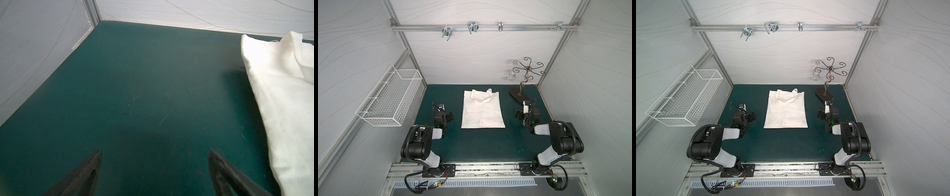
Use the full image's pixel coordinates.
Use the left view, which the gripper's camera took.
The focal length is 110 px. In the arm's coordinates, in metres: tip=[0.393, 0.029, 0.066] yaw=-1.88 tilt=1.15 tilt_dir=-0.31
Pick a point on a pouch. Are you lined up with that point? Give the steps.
Pouch: pixel (280, 101)
Spot straight below the gripper: (155, 167)
Gap right in the image ≈ 0.173 m
Gap up in the image ≈ 0.068 m
Image right, in the arm's axes = (cos(yaw), sin(yaw)) = (cos(-1.88), sin(-1.88)) = (-0.304, -0.953)
Image up, in the arm's axes = (-sin(yaw), cos(yaw)) = (0.953, -0.304)
Move = gap right * image right + gap up * image up = 0.173 * (-0.304, -0.953) + 0.068 * (0.953, -0.304) = (0.012, -0.186) m
Goal = tip + move = (0.393, 0.029) + (0.012, -0.186) = (0.405, -0.157) m
Length of the move = sqrt(0.012^2 + (-0.186)^2) = 0.186 m
Lined up (within 0.02 m)? 0.186 >= 0.02, so no
